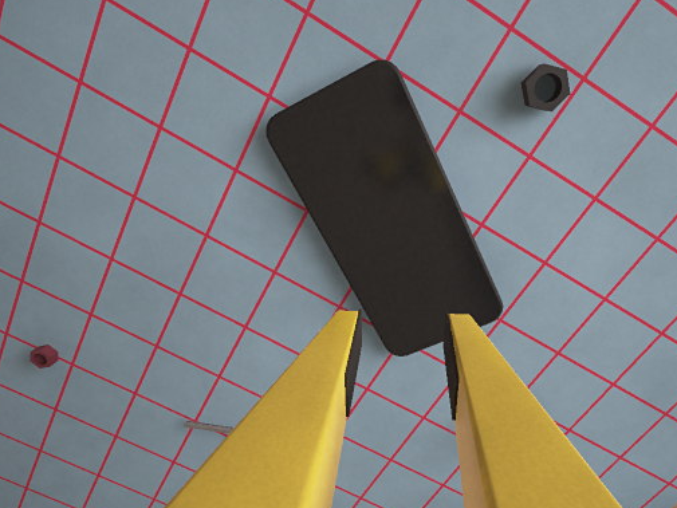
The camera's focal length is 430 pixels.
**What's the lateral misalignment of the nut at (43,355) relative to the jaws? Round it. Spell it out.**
left by twenty-four centimetres

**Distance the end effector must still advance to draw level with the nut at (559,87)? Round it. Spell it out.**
eleven centimetres

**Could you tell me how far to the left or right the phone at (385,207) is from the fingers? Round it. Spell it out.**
left by one centimetre

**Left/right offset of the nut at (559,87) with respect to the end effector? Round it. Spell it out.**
right by seven centimetres

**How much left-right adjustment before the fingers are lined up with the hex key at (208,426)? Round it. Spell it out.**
left by thirteen centimetres

